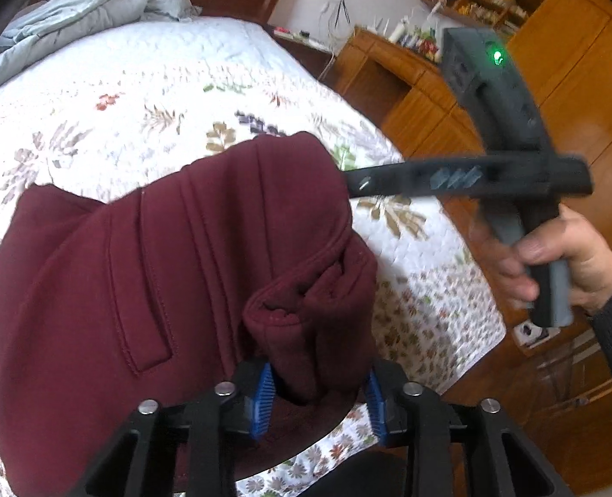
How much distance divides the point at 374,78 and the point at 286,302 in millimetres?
2193

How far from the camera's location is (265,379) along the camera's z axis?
8.1 cm

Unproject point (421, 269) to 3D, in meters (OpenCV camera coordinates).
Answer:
(0.147, 0.025, 0.312)

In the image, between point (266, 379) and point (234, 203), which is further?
point (234, 203)

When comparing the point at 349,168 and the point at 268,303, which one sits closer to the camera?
the point at 268,303

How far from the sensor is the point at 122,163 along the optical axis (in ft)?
0.782

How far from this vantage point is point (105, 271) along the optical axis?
0.108 metres

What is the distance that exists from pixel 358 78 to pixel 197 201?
2.130 metres

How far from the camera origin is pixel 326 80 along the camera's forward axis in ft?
6.489

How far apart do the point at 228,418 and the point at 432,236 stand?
0.387 metres

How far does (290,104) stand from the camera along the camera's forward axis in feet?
1.510

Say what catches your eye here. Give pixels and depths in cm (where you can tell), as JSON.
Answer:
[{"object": "flowered quilt", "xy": [147, 86], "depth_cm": 35.5}, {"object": "crumpled grey duvet", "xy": [83, 12]}]

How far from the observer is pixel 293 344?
3.31 inches

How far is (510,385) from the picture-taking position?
3.003 feet

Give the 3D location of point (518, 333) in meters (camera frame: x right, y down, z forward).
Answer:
(1.121, 0.425, 1.008)

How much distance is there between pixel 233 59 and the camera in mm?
571

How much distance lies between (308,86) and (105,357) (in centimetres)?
69.7

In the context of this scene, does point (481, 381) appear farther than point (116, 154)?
Yes
